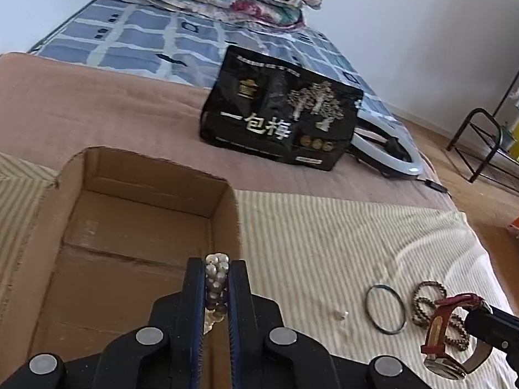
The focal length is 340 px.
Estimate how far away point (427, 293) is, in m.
0.403
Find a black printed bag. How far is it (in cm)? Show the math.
Pixel: (266, 107)
Edge pixels: (266, 157), (295, 64)
Apparent size = sqrt((295 - 266)^2 + (157 - 64)^2) = 97 px
Actual size ≈ 14.8 cm
Depth = focal length * actual size / apparent size = 340 * 14.8 / 97 = 51.9 cm
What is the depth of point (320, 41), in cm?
139.6
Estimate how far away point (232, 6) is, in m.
1.079
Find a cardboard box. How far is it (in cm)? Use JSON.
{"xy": [121, 224], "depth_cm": 34.6}
